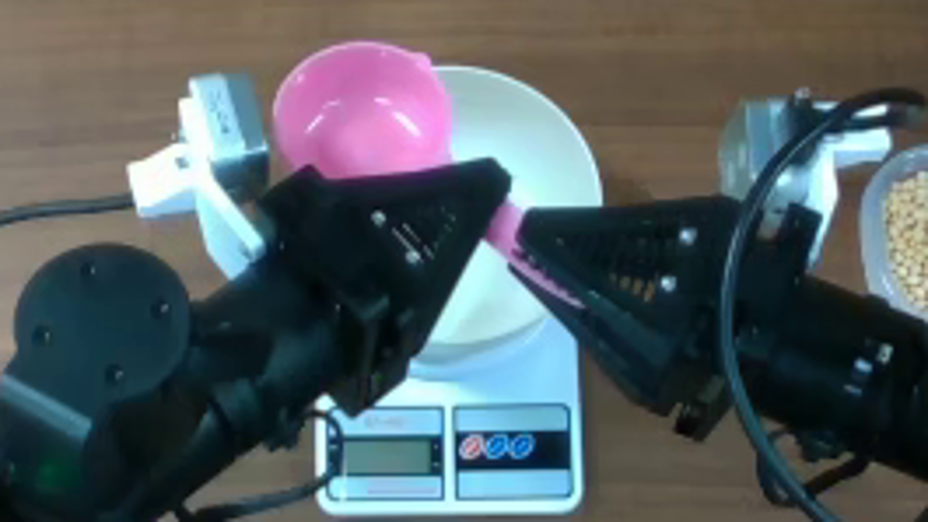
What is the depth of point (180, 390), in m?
0.51
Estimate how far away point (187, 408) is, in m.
0.53
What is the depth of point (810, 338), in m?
0.59
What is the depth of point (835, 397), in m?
0.59
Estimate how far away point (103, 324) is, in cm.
50.0
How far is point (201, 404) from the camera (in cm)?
54.0
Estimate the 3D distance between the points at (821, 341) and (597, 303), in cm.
8.3
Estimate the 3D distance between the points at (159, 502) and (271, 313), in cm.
7.9
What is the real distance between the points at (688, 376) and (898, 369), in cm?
7.6
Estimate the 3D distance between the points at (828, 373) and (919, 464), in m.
0.05
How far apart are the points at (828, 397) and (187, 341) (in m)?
0.25
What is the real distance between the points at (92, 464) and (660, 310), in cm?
21.8
